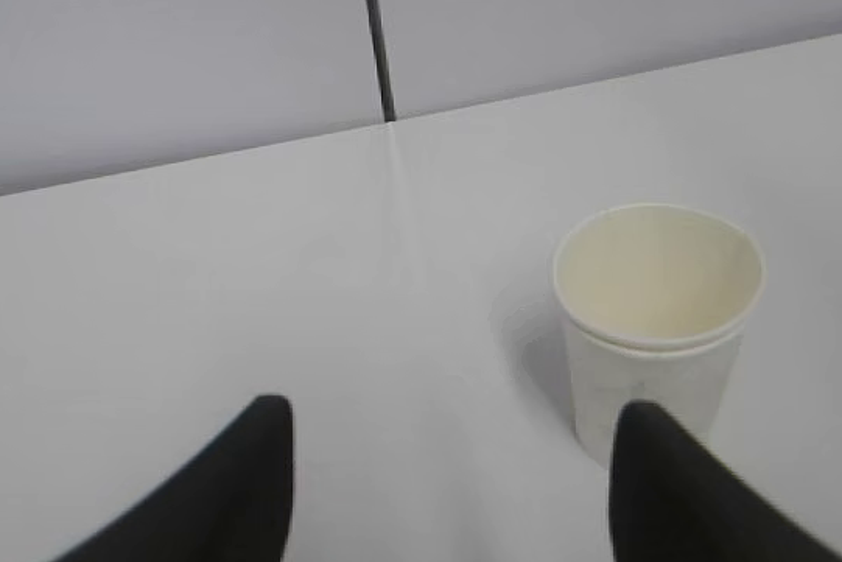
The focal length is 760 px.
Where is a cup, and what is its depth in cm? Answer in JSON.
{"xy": [657, 282], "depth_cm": 29.9}
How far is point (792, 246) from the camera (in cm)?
38.5
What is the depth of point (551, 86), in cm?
55.3
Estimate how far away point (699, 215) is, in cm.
28.4
